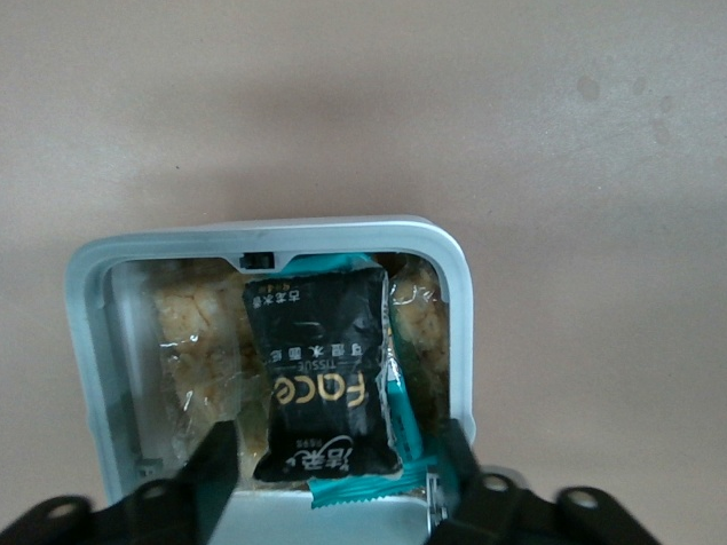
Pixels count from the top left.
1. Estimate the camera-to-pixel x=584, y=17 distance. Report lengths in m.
0.236
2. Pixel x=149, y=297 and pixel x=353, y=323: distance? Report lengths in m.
0.088
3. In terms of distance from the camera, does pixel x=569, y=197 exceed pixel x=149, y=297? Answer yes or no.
Yes.
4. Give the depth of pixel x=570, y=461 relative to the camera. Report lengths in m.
0.284
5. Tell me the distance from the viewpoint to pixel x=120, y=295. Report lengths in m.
0.176
